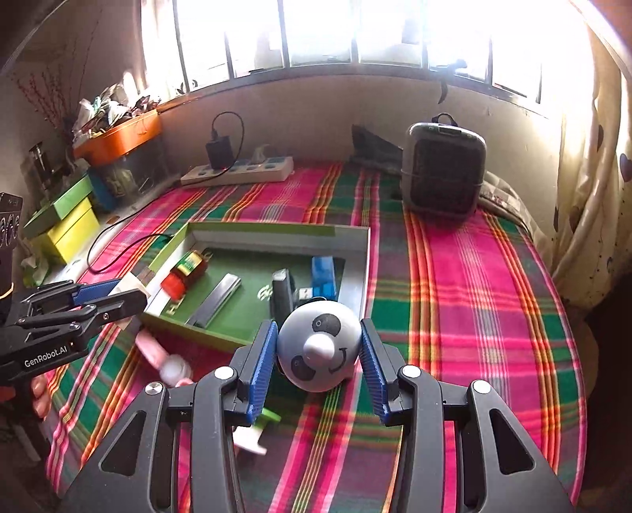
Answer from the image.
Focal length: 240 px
Is the spot at (x=162, y=369) set back farther from the camera than the spot at (x=361, y=65)?
No.
Tell me whether the spot at (x=207, y=370) is closer to the camera than the spot at (x=232, y=408).
No.
How far is the spot at (x=374, y=272) away from the spot at (x=232, y=408)?
212 mm.
How far into the scene is the spot at (x=148, y=154), counting from the camera?
493 mm.
